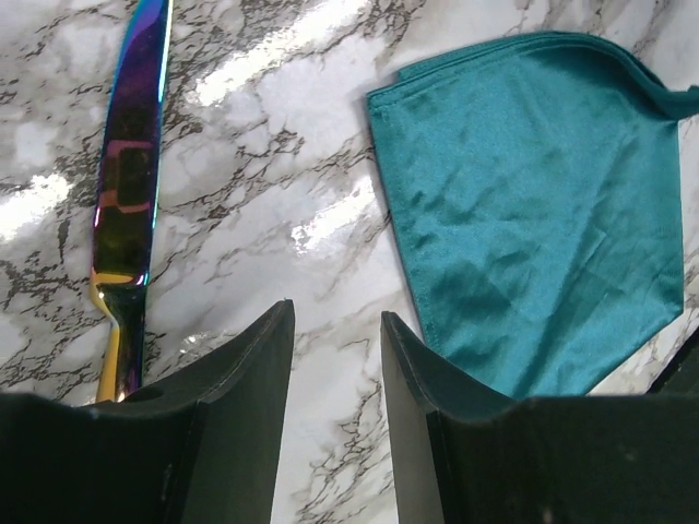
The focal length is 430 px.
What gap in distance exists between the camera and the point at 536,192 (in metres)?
0.26

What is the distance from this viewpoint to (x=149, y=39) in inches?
5.77

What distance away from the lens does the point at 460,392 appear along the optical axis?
7.8cm

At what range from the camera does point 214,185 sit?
170 millimetres

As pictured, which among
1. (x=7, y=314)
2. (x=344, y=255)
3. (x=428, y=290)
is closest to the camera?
(x=7, y=314)

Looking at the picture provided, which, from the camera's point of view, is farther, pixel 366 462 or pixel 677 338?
pixel 677 338

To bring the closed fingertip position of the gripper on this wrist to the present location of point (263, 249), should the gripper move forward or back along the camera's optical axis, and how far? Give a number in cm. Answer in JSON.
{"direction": "forward", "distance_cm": 3.5}

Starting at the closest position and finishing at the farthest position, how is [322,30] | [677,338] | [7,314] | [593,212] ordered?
1. [7,314]
2. [322,30]
3. [593,212]
4. [677,338]

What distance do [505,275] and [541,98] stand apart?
0.10 m

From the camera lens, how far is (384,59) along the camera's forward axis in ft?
0.64

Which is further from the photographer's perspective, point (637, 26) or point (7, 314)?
point (637, 26)

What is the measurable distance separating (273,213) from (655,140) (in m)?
0.29

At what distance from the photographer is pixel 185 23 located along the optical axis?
153mm

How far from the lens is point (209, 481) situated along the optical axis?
0.07m

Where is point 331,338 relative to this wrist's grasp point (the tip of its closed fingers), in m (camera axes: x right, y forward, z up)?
(-0.004, 0.061, -0.016)

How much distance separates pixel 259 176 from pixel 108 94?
59 millimetres

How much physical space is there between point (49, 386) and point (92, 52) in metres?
0.12

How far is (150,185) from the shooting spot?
0.15 metres

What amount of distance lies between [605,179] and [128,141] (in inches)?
11.18

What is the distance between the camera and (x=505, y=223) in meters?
0.25

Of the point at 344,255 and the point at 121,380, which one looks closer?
the point at 121,380

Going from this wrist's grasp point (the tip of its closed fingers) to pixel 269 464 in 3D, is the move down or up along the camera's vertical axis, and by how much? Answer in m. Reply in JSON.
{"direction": "down", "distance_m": 0.033}

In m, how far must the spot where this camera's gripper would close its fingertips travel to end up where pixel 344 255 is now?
0.06

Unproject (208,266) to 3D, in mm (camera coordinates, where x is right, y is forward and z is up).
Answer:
(-59, 175, 0)

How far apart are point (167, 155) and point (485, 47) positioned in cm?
16.5

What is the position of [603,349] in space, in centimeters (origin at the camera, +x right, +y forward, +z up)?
(18.7, 31.6, -6.2)

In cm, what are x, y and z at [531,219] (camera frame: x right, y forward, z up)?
(10.9, 25.9, 2.9)
